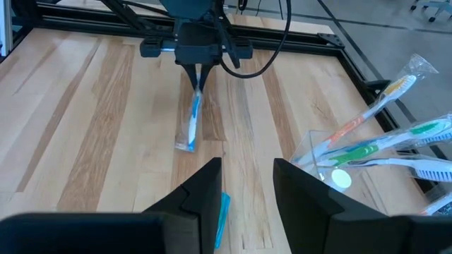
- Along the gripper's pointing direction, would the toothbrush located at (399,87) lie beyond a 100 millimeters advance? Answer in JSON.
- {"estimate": true}
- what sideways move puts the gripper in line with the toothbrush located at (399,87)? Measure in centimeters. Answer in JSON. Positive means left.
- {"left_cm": -18.5}
